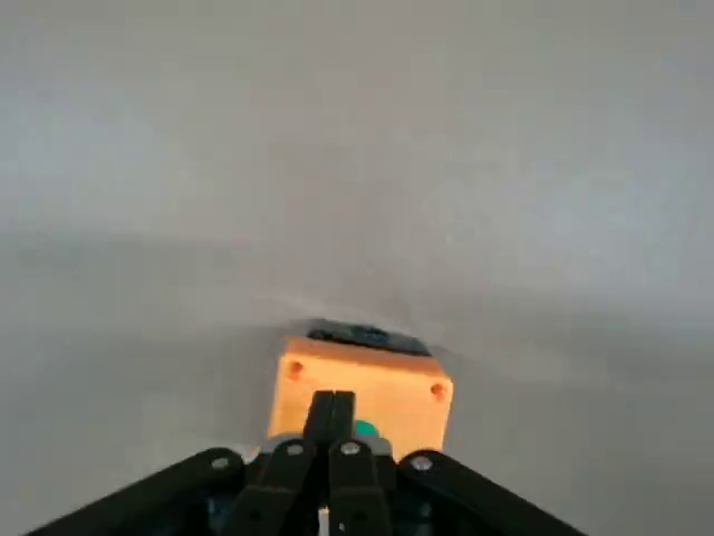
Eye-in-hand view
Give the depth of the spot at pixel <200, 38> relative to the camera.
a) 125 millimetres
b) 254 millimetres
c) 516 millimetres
b)
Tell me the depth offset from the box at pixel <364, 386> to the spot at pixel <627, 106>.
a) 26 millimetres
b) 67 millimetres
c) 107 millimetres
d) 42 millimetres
b)
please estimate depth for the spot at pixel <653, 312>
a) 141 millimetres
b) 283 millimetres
b)
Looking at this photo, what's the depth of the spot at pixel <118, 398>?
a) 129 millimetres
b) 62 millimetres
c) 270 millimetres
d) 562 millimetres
c)
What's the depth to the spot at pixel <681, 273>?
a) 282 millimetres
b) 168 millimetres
a)
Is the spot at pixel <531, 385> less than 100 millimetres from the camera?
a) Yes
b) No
b)
